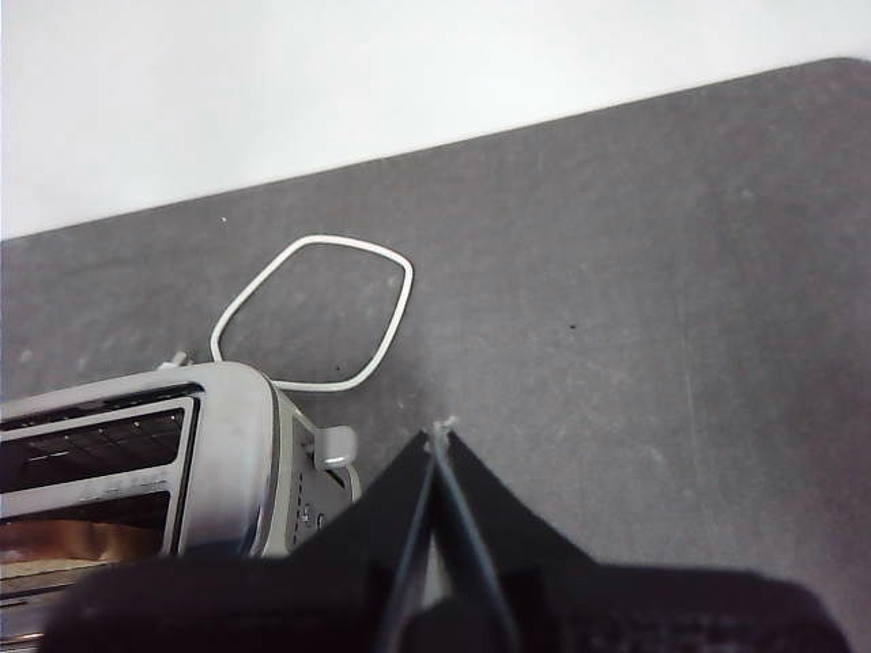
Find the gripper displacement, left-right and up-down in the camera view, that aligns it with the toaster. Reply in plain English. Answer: The gripper is lined up with the toaster once it moves 180 mm left and 142 mm down.
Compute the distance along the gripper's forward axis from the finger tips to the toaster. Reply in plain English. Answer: The gripper's remaining advance to be level with the toaster is 172 mm.
